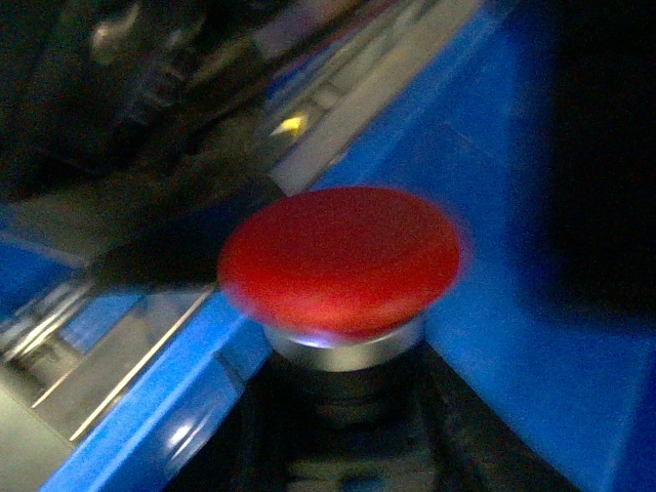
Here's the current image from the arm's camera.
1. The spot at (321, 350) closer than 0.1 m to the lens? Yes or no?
Yes
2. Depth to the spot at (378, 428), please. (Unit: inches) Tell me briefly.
In camera coordinates, the spot at (378, 428) has a depth of 3.0 in.
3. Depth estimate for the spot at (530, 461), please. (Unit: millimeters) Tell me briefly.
The depth of the spot at (530, 461) is 61 mm.
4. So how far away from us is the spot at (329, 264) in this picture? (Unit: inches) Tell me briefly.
The camera is separated from the spot at (329, 264) by 2.5 in.
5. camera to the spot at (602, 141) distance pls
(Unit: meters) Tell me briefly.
Looking through the camera, the spot at (602, 141) is about 0.103 m away.
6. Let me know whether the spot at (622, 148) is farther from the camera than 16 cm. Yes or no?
No
